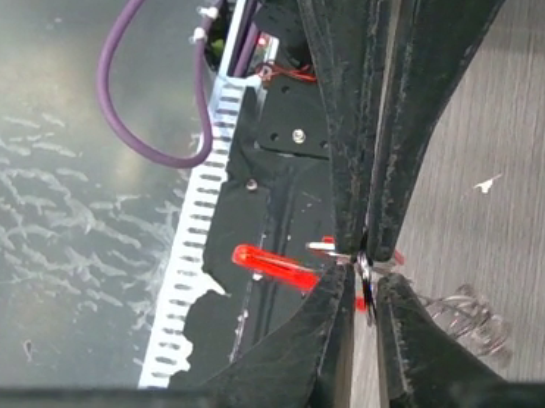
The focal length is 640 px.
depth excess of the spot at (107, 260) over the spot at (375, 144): 394 mm
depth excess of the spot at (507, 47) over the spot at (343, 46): 364 mm
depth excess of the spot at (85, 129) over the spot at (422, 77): 441 mm
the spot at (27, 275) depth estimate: 534 mm
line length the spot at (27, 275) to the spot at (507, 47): 418 mm
